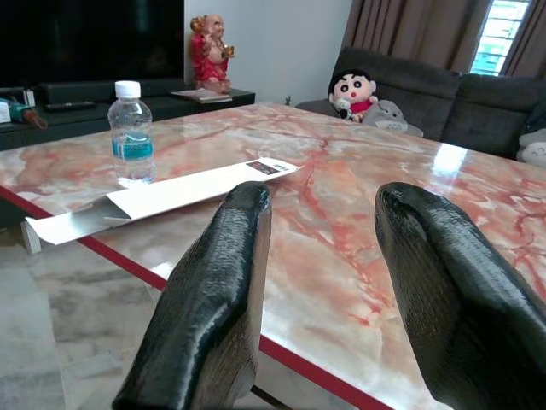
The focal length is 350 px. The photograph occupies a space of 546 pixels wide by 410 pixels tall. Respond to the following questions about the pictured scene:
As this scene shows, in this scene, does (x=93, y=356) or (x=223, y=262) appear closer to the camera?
(x=223, y=262)

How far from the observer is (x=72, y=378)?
0.967 meters

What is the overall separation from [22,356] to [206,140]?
2.890 ft

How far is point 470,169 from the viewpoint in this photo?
759 millimetres

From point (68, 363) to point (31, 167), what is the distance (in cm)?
77.2

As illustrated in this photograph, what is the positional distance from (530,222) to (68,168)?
70.8cm

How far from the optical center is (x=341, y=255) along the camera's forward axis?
38.6 centimetres

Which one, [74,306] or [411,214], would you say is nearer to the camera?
[411,214]

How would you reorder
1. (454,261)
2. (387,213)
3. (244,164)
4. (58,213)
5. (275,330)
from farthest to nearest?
(244,164) > (58,213) > (275,330) > (387,213) > (454,261)

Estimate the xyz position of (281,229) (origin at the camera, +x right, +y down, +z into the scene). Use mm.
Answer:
(11, 37, 422)

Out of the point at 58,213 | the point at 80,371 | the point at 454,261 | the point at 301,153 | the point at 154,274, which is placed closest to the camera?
the point at 454,261

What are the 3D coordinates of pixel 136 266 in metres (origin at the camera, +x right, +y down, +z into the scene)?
(-0.132, 0.066, 0.338)

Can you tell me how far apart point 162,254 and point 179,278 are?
0.309 m

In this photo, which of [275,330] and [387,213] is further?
[275,330]

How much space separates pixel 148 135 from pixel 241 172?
0.135m

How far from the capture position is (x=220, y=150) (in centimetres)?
65.9

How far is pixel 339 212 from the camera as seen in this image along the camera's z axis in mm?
485

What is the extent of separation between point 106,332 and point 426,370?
49.23 inches

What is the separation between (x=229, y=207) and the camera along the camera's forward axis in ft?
0.253

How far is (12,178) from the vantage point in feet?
1.514

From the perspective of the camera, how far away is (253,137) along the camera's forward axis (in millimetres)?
770

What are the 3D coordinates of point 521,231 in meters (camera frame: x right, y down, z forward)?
(0.366, 0.048, 0.507)

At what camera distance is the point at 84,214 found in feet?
1.265
